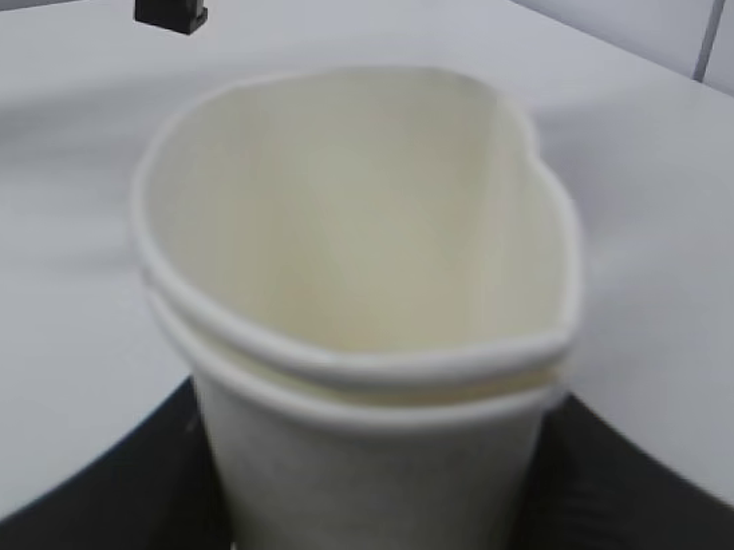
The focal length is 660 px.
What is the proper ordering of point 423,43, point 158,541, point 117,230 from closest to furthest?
1. point 158,541
2. point 117,230
3. point 423,43

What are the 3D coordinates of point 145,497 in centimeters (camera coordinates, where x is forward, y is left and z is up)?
(7.4, 2.4, -2.4)

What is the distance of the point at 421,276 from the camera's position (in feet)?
0.437

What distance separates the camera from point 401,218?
127mm

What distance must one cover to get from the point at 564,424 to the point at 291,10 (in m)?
0.584

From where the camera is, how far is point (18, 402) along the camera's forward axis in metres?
0.230

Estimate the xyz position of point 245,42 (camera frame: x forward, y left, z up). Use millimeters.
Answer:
(529, 99, 190)

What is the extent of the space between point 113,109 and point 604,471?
42.5 cm

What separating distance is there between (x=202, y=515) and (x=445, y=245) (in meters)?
0.067

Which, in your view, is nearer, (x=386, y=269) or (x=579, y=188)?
(x=386, y=269)

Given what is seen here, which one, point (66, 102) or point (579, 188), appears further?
point (66, 102)

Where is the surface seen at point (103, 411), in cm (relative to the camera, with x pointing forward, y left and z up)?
(22.4, 8.8, -4.5)

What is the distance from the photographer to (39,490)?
20.1cm

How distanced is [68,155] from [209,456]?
34.0 cm

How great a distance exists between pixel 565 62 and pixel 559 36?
0.177 feet

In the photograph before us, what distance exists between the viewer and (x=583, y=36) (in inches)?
19.56

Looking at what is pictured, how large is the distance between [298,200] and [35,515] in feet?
0.223

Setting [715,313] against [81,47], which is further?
[81,47]

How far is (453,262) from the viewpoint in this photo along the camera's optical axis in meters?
0.131

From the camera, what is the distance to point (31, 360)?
247 mm

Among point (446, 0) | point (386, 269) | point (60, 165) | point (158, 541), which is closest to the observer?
point (158, 541)

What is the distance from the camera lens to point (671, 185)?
32.4 cm

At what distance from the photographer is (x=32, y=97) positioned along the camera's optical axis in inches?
18.00
